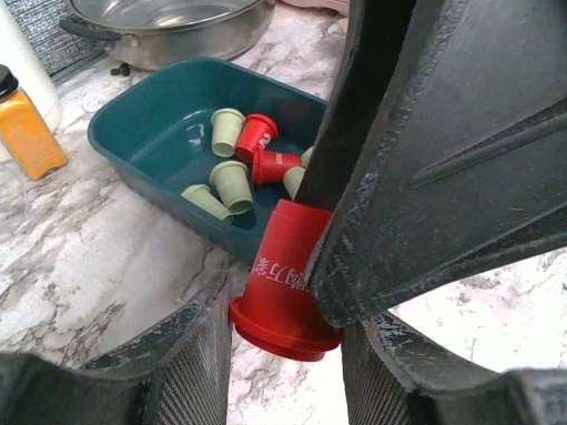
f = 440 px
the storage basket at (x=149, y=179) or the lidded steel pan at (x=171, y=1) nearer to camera the storage basket
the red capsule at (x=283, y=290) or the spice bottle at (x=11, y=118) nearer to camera the red capsule
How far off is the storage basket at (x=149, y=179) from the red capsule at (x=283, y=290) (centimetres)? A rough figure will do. about 26 centimetres
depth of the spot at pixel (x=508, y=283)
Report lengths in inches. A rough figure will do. about 13 inches
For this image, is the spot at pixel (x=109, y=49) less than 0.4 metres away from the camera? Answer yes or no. no
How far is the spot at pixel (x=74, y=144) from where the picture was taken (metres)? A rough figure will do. about 0.49 metres
